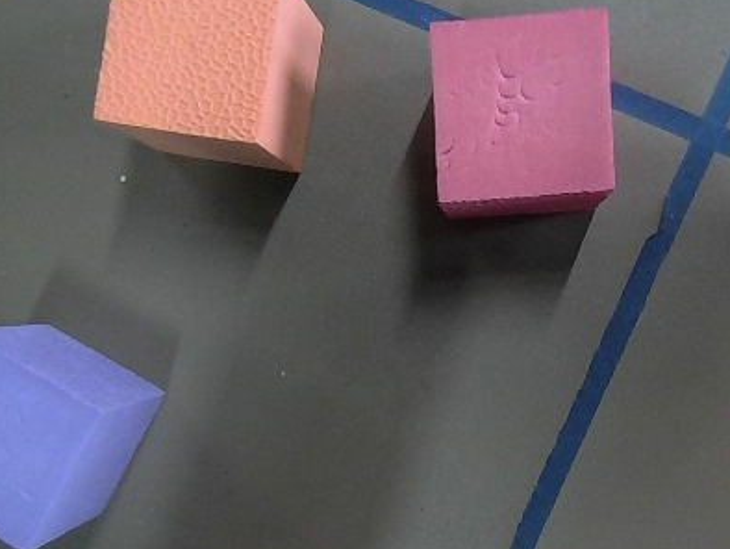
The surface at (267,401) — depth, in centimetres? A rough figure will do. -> 36 cm from the camera.
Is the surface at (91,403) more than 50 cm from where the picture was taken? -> no
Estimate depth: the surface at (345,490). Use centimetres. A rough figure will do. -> About 35 cm from the camera.
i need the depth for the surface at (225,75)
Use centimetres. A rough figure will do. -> Approximately 30 cm.
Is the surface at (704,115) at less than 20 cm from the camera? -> no
